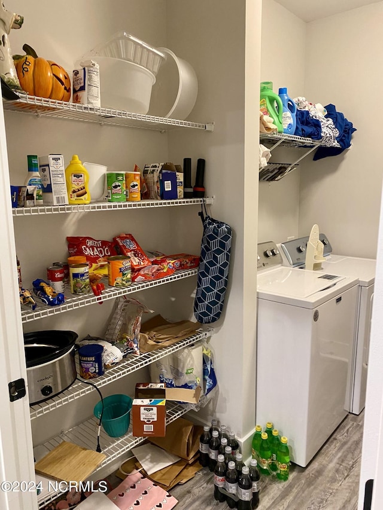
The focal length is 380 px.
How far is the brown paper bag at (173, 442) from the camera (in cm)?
215.2
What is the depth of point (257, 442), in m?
2.133
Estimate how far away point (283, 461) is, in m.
2.021
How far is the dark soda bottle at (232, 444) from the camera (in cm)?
204.9
